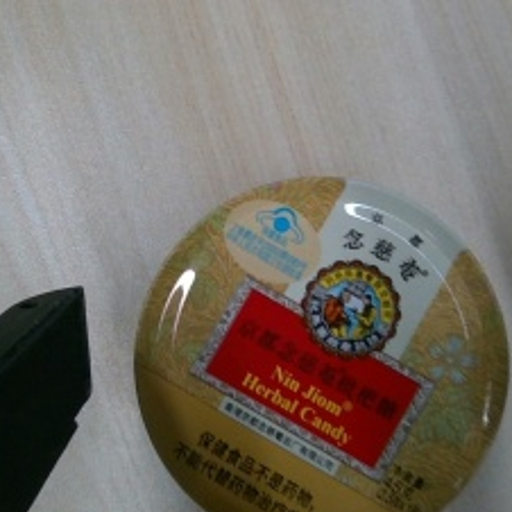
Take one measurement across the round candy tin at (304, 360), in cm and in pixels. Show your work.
Actual size ≈ 6.9 cm
Edges: (137, 360), (506, 360)
Size in the image = 506 - 137 = 369 px
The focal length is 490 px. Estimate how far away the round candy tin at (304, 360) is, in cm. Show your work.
Distance = focal length · actual size / size in the image = 490 · 6.9 / 369 = 9.2 cm
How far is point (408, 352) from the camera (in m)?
0.09
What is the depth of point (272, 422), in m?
0.09
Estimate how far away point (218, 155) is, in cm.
11.8
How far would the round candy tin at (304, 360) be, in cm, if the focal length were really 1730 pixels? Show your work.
Distance = focal length · actual size / size in the image = 1730 · 6.9 / 369 = 32.3 cm
